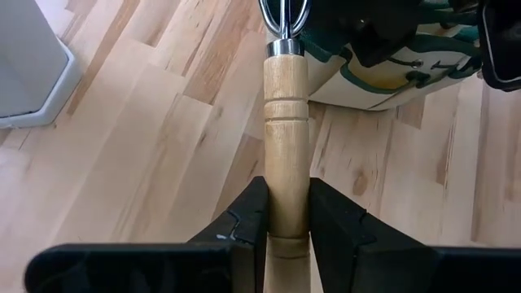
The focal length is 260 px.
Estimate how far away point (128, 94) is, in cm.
30.2
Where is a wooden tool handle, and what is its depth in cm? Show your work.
Position in the image: (286, 129)
Endpoints: (266, 174), (309, 173)
Size in the image = √((309 - 266)² + (174 - 173)²) = 43 px
Actual size ≈ 1.6 cm
Depth = focal length × actual size / size in the image = 260 × 1.6 / 43 = 9.7 cm
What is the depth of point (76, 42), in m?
0.307
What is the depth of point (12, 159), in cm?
26.3
